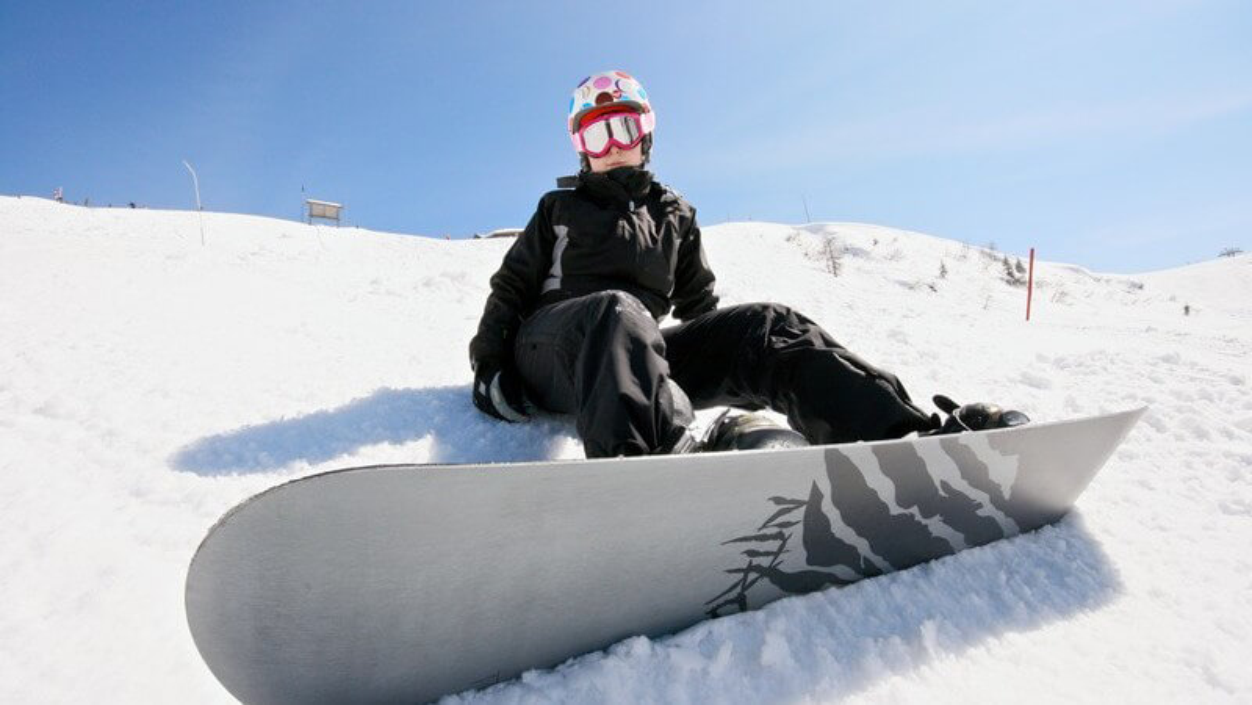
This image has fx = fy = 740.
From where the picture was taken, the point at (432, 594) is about 96 cm away.
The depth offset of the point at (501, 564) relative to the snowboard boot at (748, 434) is -37 cm.
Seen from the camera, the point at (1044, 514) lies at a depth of 149 cm.
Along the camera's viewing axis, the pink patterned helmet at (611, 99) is 214 cm out.
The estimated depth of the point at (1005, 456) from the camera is 136 cm.
